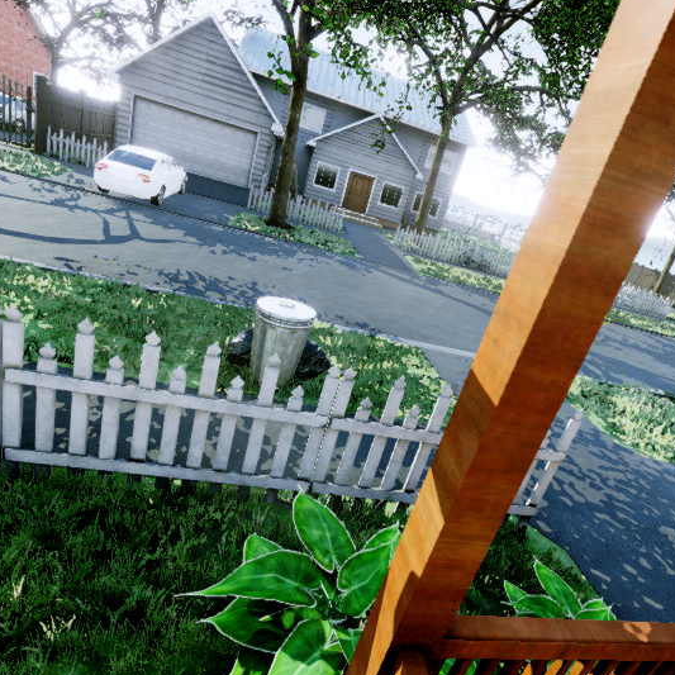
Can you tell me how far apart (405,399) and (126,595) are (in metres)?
3.61

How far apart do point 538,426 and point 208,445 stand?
10.7ft

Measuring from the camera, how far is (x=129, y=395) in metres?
2.66

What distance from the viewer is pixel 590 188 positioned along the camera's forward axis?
60cm

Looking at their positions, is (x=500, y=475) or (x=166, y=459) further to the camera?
(x=166, y=459)

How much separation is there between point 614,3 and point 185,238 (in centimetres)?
1513

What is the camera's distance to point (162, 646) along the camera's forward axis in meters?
2.13

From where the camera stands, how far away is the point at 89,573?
2.39 metres

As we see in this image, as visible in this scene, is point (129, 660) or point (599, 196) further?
point (129, 660)

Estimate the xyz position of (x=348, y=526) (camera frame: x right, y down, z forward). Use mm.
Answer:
(95, 1363, 3036)

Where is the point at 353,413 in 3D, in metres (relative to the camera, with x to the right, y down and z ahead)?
(0.20, 0.83, 4.58)

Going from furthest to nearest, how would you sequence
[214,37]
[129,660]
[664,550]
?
[214,37] > [664,550] > [129,660]

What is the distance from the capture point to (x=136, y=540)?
2565 mm

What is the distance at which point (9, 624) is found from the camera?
2071mm

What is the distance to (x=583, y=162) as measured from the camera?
0.62m

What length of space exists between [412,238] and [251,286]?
11.7m

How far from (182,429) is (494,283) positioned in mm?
15549

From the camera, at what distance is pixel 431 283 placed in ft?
44.0

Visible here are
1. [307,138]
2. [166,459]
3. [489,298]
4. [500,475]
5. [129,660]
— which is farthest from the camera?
[307,138]

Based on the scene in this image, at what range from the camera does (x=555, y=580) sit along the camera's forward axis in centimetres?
255

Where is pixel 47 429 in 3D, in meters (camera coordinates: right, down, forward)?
(-1.83, 0.57, 2.72)

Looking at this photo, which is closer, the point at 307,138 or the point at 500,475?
the point at 500,475

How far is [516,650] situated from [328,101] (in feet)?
90.3
